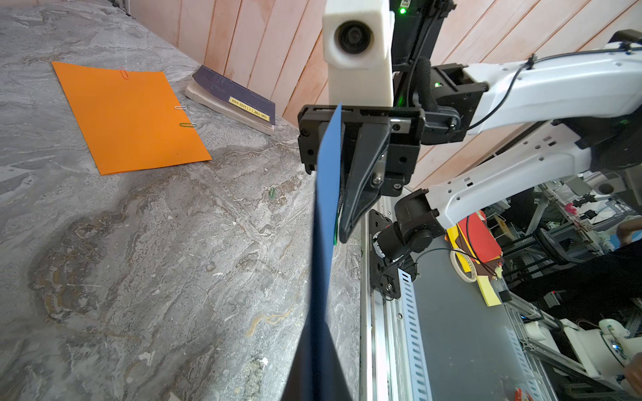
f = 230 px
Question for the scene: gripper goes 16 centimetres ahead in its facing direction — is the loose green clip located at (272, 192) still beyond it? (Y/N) Y
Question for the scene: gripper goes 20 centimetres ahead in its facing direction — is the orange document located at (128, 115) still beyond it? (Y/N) Y
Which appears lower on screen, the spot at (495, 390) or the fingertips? In the photo, the spot at (495, 390) appears lower than the fingertips.
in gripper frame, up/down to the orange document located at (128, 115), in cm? Looks like 4.6 centimetres up.
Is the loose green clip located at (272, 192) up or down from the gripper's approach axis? You'd move down.
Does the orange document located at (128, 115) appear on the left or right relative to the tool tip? Left, I think.
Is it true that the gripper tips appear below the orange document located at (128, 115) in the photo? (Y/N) Y.
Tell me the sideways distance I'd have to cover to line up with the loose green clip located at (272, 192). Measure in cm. 8.1 centimetres to the left, more or less.
